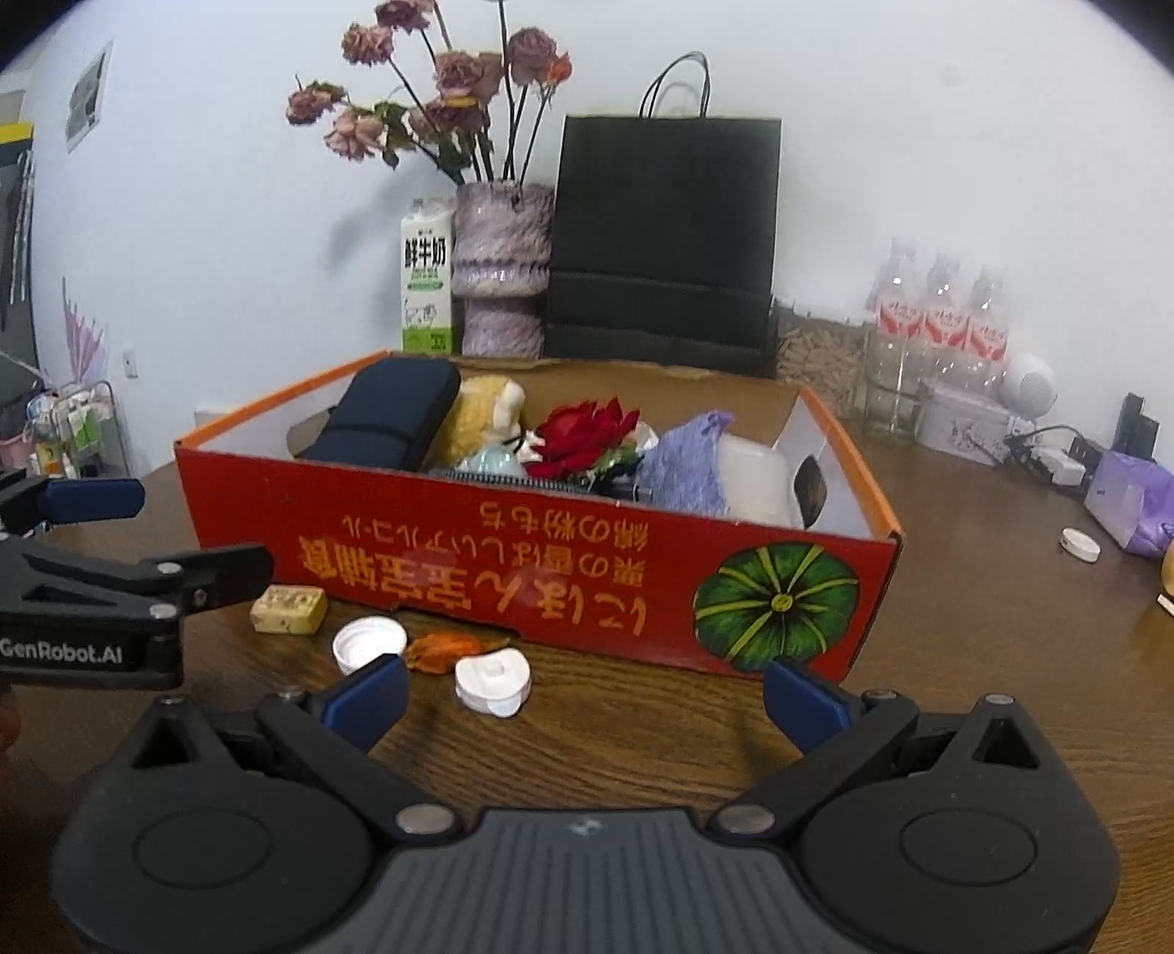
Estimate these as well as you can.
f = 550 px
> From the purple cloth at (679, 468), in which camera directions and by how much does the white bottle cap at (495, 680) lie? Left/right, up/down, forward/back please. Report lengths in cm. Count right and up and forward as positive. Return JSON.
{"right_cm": -7.7, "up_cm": -8.4, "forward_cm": -7.5}
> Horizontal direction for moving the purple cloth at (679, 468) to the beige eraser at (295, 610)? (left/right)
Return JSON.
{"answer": "left"}
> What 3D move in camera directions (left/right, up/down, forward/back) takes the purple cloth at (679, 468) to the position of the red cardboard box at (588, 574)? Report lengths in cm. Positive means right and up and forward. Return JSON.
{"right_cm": -4.4, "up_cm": -4.6, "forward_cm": -6.9}
